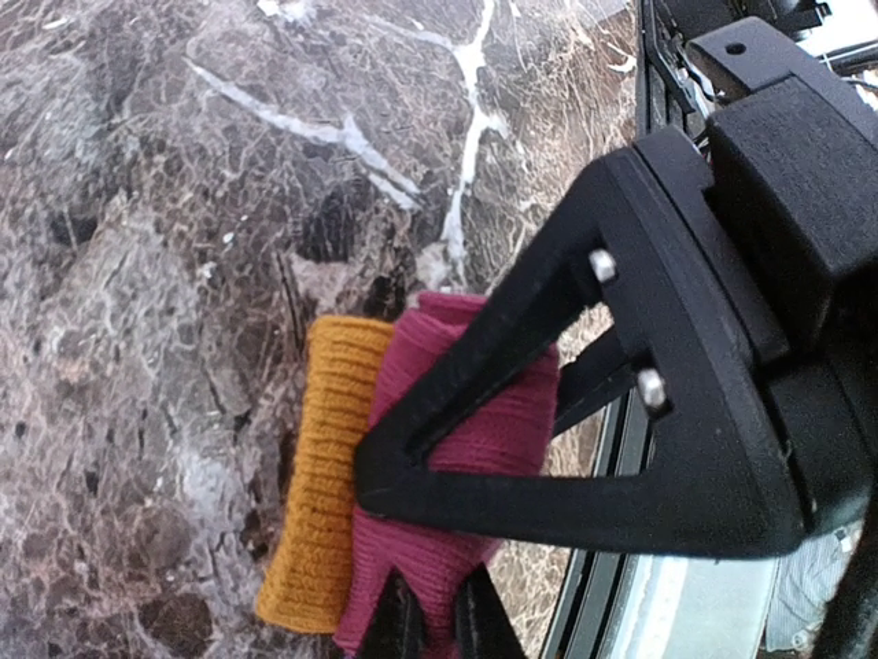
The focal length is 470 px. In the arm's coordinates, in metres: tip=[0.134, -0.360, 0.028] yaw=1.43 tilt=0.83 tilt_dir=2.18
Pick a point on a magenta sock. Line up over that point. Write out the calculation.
Magenta sock: pixel (501, 440)
Where the gripper would land: (376, 548)
Gap right in the image ≈ 0.004 m
Gap up in the image ≈ 0.031 m
Image right, in the arm's axes = (cos(yaw), sin(yaw)) = (cos(1.43), sin(1.43)) = (0.140, 0.990)
Image up, in the arm's axes = (-sin(yaw), cos(yaw)) = (-0.990, 0.140)
Move = gap right × image right + gap up × image up = 0.004 × (0.140, 0.990) + 0.031 × (-0.990, 0.140) = (-0.030, 0.008) m
Goal = tip + move = (0.134, -0.360) + (-0.030, 0.008) = (0.104, -0.352) m
Distance to move = √((-0.030)² + 0.008²) = 0.031 m
Lined up already (within 0.02 m)? 0.031 ≥ 0.02, so no
